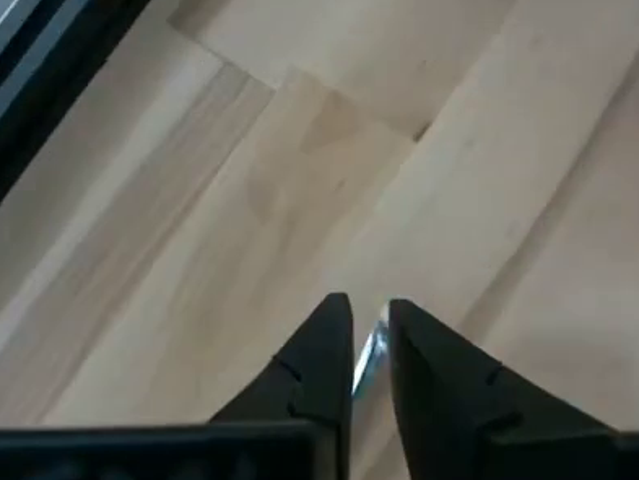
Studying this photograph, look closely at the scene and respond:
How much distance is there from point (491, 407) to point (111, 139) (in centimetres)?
13.8

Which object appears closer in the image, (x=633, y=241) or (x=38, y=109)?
(x=633, y=241)

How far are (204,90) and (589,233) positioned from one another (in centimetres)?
11.6

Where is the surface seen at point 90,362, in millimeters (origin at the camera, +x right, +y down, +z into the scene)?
(-66, 35, 152)

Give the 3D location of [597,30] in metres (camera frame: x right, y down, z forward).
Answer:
(0.078, -0.058, 0.143)

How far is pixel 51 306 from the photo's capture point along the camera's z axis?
0.156 metres

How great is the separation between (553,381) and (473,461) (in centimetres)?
8.5

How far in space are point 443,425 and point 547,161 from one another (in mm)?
95

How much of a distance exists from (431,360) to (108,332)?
10.9cm

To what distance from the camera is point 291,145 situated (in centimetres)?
15.2

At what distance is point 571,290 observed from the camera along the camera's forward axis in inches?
5.34

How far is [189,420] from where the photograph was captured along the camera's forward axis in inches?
5.75

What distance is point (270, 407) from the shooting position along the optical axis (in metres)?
0.063

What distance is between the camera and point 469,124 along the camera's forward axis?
145mm

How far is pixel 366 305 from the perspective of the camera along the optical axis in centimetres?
14.3

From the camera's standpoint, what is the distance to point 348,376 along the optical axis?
76 millimetres

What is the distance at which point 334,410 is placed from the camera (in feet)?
0.209

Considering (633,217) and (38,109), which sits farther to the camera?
(38,109)

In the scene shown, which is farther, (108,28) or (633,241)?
(108,28)

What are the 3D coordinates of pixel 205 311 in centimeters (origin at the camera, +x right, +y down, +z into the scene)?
(-3.2, 2.0, 14.9)

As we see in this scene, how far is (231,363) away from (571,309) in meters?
0.091
